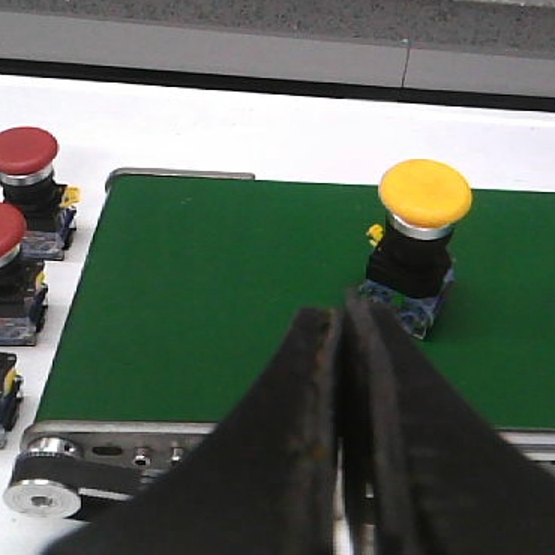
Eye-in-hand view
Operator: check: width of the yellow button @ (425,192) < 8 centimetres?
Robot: yes
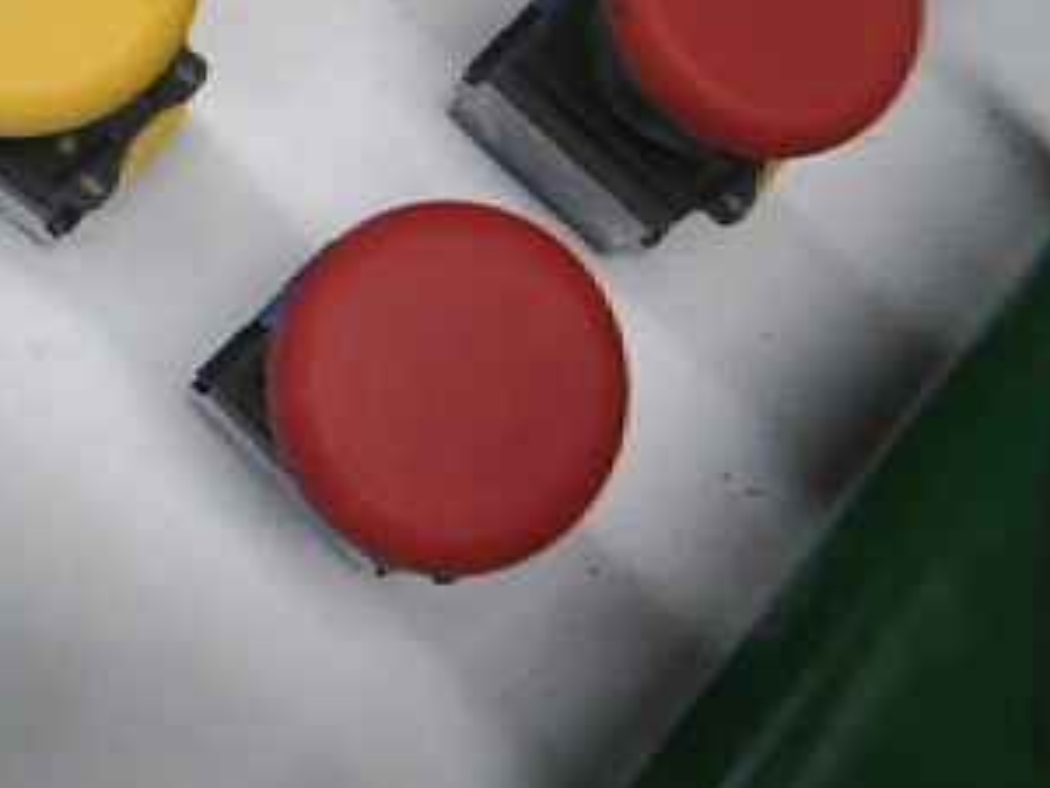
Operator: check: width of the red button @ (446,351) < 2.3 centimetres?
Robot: no
